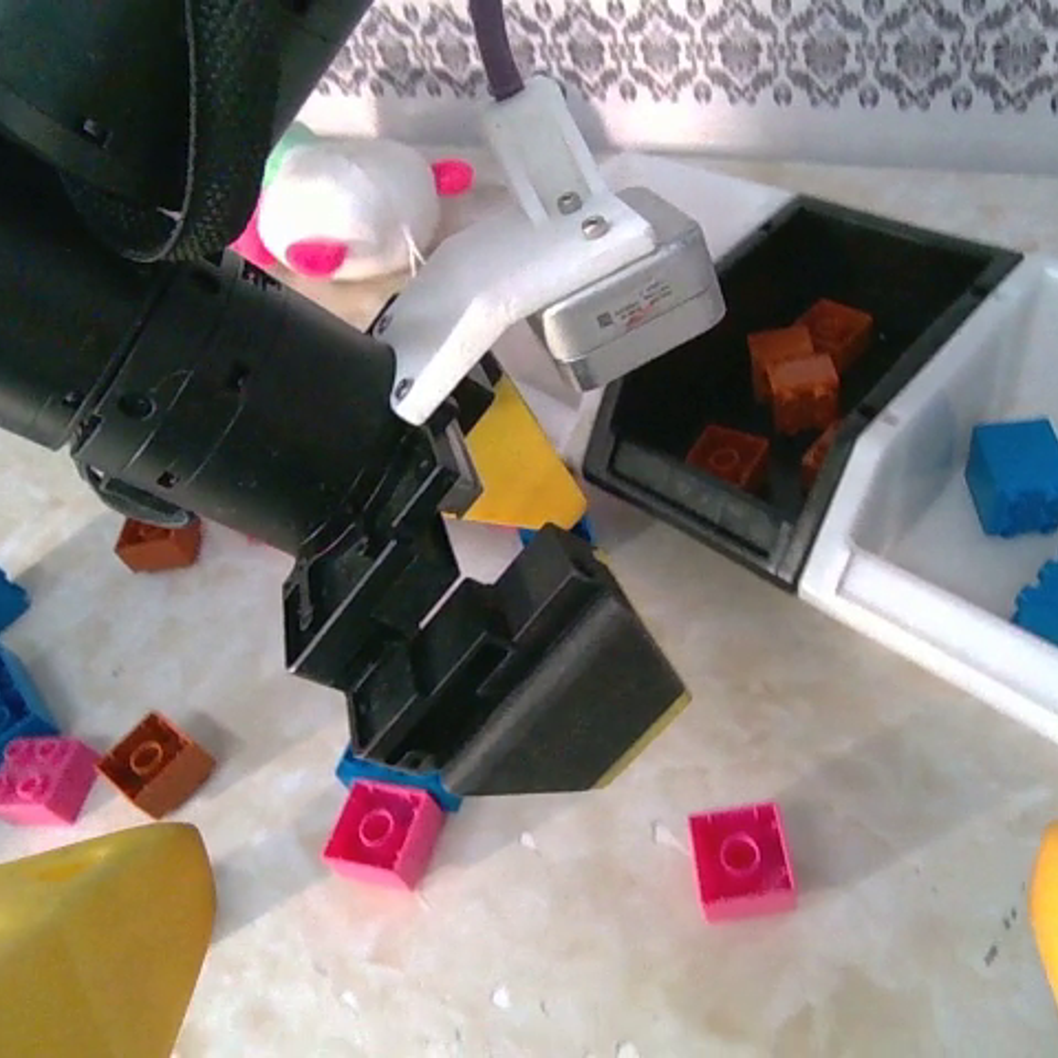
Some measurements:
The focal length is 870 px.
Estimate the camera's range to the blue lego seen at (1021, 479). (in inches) 14.0 inches
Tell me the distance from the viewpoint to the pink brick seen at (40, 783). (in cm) 35.4 centimetres
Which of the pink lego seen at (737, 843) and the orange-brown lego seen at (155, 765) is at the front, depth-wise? the pink lego
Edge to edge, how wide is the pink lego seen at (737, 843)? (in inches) 1.2 inches
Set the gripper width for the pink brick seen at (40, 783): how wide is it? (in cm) 3.9 centimetres
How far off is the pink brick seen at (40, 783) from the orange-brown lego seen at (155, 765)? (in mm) 50 millimetres
